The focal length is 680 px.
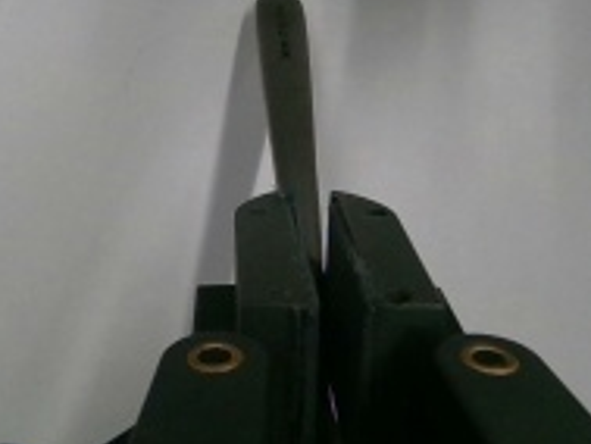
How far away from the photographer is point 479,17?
0.201 metres

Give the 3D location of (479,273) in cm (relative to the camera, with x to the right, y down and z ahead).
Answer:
(4.3, 1.2, 16.2)

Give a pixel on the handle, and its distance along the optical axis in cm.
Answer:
(289, 79), 17.4 cm

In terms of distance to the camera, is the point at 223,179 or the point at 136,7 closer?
the point at 223,179

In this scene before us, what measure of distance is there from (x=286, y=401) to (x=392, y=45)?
13.5cm

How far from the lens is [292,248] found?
0.298ft

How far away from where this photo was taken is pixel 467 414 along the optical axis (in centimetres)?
6.5

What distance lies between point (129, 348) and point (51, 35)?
9.1 cm

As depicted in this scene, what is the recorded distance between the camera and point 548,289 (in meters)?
0.162

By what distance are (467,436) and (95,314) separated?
0.325 feet

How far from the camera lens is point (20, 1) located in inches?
7.21

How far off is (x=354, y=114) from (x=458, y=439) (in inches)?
4.80

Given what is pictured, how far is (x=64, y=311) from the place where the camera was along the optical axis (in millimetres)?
144

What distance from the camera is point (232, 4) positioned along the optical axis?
0.192m

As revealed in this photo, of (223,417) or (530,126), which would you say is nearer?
(223,417)

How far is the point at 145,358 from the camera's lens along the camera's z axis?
0.465 feet

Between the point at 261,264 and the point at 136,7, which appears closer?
the point at 261,264

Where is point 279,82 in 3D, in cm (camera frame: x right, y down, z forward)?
(-0.4, -3.6, 17.3)
